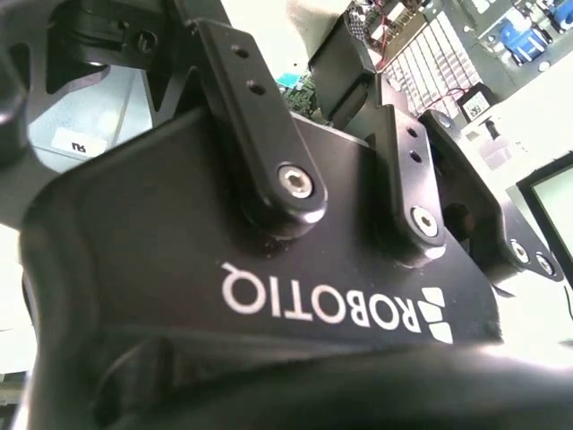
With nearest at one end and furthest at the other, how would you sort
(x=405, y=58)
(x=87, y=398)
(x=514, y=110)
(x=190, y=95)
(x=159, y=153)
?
(x=87, y=398)
(x=159, y=153)
(x=190, y=95)
(x=514, y=110)
(x=405, y=58)

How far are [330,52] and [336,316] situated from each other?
0.13 metres

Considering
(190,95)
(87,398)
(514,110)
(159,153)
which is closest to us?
(87,398)

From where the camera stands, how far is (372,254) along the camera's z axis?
0.09 meters

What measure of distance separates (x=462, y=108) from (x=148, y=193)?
0.628 ft

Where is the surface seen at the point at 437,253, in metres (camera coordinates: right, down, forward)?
(0.037, 0.010, 0.087)

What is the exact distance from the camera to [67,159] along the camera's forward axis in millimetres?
236

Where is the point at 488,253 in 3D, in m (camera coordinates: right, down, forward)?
(0.063, 0.012, 0.109)

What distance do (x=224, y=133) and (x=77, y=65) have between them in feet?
0.22

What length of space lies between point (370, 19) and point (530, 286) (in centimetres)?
23.8

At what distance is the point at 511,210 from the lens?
12.0cm

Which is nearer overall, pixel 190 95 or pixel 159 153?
pixel 159 153

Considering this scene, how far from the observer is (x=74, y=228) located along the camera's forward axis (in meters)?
0.06

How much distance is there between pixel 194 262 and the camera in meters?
0.06

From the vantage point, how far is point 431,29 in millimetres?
252

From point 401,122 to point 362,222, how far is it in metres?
0.04

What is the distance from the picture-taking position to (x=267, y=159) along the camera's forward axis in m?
0.07

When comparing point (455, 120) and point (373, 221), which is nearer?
point (373, 221)

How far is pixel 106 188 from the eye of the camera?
64 mm

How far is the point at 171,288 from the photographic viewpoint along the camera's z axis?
59 mm

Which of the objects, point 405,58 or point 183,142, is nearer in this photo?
point 183,142

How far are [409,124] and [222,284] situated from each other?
0.09m

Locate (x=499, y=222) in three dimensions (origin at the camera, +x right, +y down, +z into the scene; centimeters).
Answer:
(6.9, 0.3, 11.3)
